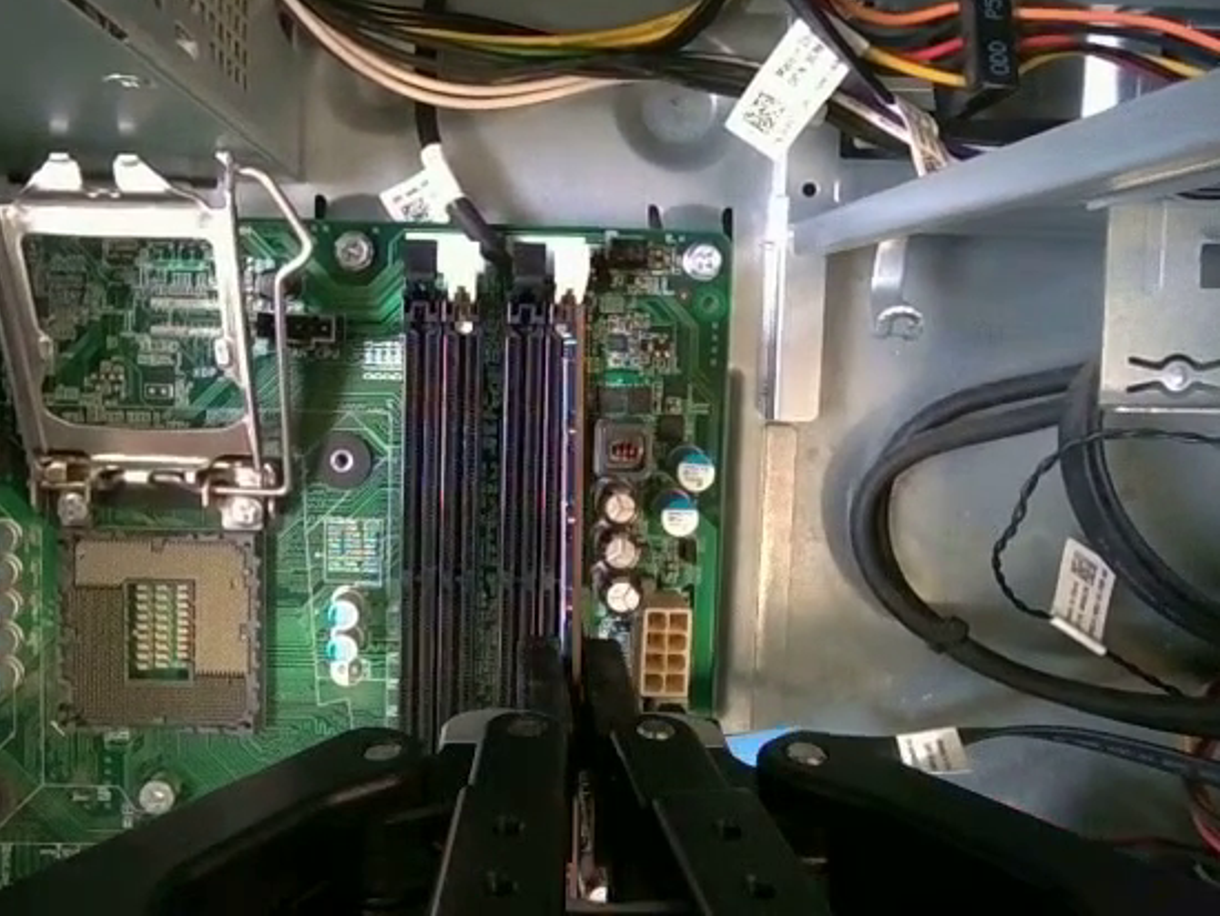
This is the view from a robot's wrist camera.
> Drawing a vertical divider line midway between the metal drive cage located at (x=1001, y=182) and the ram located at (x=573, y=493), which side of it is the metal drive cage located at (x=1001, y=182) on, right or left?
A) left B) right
B)
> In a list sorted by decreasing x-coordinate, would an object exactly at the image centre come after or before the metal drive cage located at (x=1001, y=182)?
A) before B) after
B)
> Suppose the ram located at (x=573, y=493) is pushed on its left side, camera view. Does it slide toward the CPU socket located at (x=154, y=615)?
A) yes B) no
B)
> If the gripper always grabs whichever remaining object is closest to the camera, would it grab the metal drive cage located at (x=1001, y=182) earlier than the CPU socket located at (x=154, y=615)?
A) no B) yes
B)
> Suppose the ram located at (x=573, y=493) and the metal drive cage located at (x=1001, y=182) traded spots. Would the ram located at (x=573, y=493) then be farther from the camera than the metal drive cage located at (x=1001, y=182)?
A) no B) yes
A)
